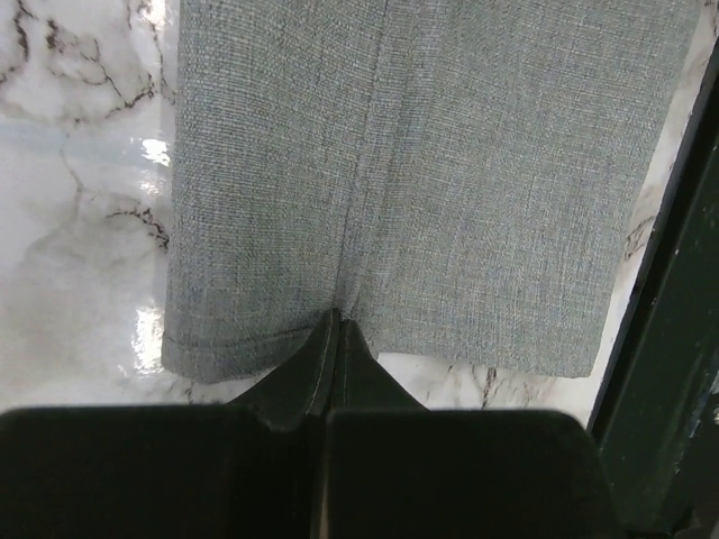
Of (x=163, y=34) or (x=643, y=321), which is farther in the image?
(x=643, y=321)

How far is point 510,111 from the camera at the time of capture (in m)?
0.153

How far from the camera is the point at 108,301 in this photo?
134 mm

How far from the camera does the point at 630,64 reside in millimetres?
157

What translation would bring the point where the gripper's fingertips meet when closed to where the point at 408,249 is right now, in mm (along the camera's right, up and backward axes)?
(23, 28, -10)

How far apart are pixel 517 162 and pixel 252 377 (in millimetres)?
125

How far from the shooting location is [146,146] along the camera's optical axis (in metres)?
0.124

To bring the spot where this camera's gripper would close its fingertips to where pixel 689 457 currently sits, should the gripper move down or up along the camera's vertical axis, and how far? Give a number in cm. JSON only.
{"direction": "down", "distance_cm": 8.9}

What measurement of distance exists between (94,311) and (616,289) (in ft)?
0.688

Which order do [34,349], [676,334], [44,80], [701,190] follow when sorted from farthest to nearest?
[676,334], [701,190], [34,349], [44,80]

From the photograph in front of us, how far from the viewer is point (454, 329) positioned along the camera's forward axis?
0.172 m

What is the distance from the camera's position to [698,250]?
210 millimetres

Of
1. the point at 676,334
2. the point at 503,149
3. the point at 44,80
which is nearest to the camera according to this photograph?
the point at 44,80

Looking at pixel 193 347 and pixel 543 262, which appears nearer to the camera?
pixel 193 347

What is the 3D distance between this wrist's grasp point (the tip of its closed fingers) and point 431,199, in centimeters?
5.5

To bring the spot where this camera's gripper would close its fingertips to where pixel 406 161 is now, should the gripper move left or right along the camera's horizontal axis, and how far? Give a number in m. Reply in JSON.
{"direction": "right", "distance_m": 0.021}

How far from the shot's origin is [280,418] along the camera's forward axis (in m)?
0.070

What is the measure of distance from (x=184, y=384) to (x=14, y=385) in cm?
5.0

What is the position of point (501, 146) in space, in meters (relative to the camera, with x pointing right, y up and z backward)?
(0.050, 0.046, -0.156)

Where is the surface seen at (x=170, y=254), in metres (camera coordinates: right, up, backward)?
(-0.056, 0.006, -0.129)

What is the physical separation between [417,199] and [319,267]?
0.137 feet

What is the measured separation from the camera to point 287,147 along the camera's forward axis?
0.428ft

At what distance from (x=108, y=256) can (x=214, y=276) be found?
32 mm

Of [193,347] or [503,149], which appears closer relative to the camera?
[193,347]

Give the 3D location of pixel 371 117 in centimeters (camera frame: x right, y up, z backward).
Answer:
(0.3, 5.0, -13.8)

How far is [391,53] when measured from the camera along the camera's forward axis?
0.438 ft
